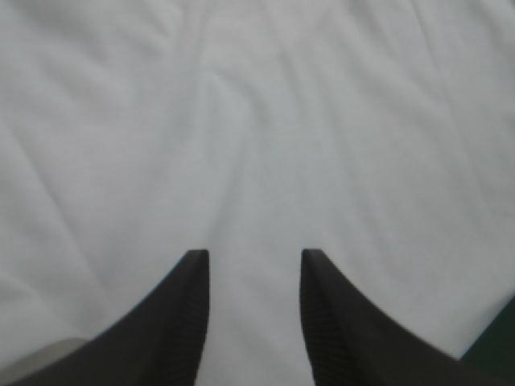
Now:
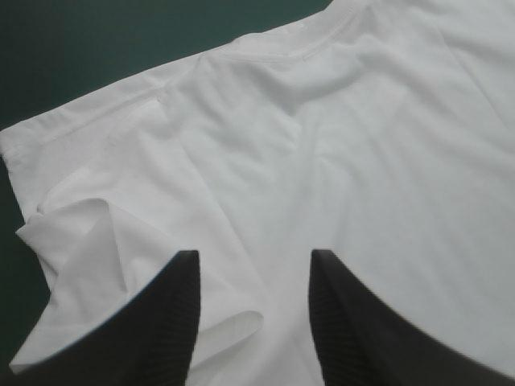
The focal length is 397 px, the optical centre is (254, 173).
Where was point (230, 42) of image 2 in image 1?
out of view
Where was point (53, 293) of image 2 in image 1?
out of view
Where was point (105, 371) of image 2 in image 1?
on the gripper
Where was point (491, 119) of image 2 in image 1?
[423, 50]
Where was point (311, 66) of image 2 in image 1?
out of view
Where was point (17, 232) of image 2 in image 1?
out of view
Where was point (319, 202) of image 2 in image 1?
[201, 140]
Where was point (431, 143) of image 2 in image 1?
[356, 71]
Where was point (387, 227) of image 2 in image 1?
[291, 183]
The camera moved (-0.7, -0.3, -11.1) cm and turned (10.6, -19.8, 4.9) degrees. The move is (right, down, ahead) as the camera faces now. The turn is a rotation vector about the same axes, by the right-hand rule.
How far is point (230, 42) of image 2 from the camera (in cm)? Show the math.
Match in image 1: out of view, so can't triangulate
Depth by eye ≈ 34.1 cm
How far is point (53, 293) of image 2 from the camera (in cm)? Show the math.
Match in image 1: out of view, so can't triangulate
Depth by eye ≈ 28.0 cm
